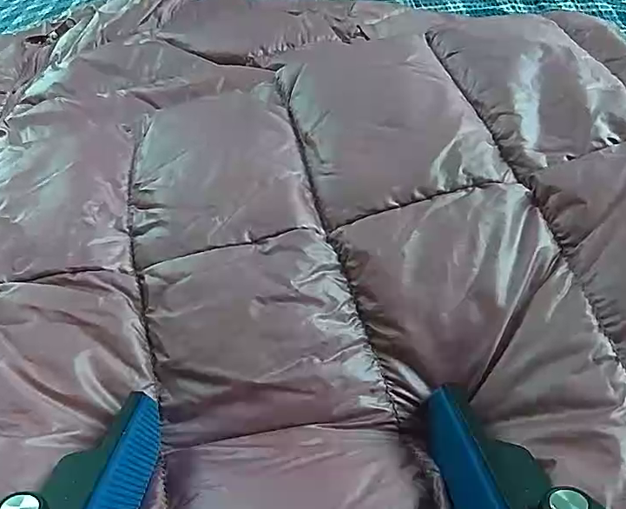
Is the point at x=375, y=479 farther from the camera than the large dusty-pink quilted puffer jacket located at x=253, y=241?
no

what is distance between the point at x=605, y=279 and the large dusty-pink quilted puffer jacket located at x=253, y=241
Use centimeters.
about 8.7 cm

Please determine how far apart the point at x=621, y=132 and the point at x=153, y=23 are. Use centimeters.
about 22.9 cm

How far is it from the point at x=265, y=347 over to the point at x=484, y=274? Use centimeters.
about 5.1 cm

